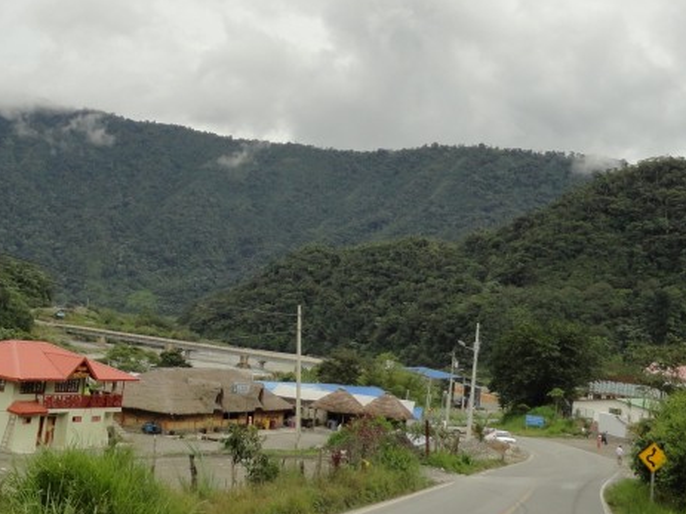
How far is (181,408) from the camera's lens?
5804cm

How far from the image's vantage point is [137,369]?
2965 inches

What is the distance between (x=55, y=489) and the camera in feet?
33.3

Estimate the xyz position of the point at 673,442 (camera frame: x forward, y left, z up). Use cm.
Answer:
(2136, -777, -431)

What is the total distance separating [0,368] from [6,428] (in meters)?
2.66

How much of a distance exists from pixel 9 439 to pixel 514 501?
20.9 metres

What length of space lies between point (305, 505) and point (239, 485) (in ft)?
5.06

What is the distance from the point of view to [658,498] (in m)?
25.0

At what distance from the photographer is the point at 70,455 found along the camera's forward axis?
1043cm

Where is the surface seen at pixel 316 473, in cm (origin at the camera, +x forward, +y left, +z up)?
(2134, 73, -523)

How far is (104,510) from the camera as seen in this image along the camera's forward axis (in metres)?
10.2

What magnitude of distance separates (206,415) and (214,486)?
45.9 metres

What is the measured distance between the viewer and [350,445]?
28.1m

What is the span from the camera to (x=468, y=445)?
59668 mm

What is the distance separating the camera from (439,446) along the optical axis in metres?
50.0

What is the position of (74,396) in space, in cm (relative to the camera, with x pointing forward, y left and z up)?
(3997, 1278, -652)

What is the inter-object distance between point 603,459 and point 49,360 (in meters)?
42.8

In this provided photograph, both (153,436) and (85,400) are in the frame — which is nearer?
(85,400)

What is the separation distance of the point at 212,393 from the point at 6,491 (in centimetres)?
5166
